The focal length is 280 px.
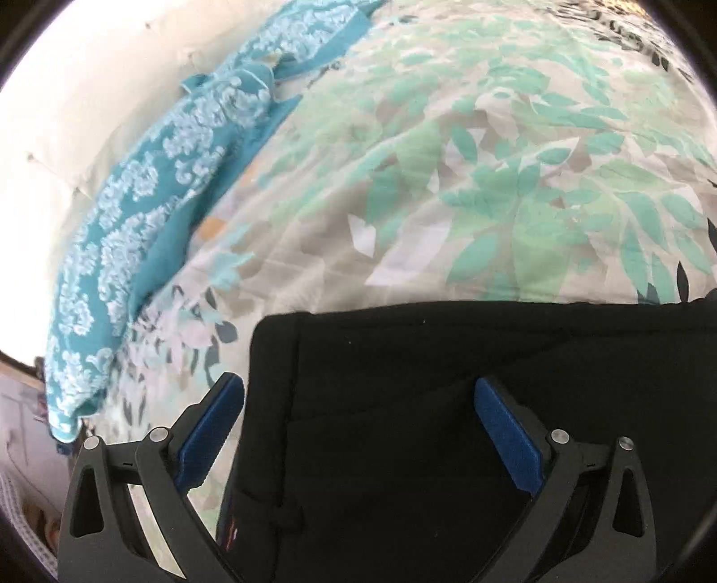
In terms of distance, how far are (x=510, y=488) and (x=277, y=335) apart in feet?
0.46

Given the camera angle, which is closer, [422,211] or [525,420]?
[525,420]

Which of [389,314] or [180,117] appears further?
[180,117]

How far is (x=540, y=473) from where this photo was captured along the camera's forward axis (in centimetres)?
5.1

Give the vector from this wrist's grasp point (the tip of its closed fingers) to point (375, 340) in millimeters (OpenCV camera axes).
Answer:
(10, -15, -3)

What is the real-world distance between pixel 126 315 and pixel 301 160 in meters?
0.32

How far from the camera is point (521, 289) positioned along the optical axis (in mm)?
108

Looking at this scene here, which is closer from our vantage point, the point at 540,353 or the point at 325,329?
the point at 540,353

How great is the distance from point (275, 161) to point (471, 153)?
0.20 meters

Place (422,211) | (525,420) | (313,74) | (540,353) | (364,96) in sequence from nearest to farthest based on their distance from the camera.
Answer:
(525,420), (540,353), (422,211), (364,96), (313,74)

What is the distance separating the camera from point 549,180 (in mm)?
113

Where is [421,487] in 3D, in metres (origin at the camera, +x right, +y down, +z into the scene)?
(0.027, 0.078, 0.092)

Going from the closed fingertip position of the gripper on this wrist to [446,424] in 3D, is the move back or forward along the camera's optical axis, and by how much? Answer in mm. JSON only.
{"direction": "back", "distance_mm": 30}

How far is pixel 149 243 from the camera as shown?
0.930ft

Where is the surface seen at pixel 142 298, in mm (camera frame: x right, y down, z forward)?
(-282, 2, 289)

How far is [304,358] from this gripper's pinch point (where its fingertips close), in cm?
2.7

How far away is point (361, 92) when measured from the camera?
0.772ft

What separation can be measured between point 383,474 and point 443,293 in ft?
0.28

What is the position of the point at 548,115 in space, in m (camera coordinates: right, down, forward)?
(0.131, -0.123, 0.122)

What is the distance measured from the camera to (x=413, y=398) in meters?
0.11

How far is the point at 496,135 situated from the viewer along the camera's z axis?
137 mm

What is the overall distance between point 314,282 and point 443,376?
9.5cm

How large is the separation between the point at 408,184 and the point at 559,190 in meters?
0.09

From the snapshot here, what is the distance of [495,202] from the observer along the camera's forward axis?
4.99 inches

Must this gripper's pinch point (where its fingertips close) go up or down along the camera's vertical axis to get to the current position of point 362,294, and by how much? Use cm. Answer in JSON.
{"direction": "up", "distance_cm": 3.6}

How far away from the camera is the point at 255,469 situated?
0.11 metres

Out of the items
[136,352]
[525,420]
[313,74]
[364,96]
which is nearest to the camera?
[525,420]
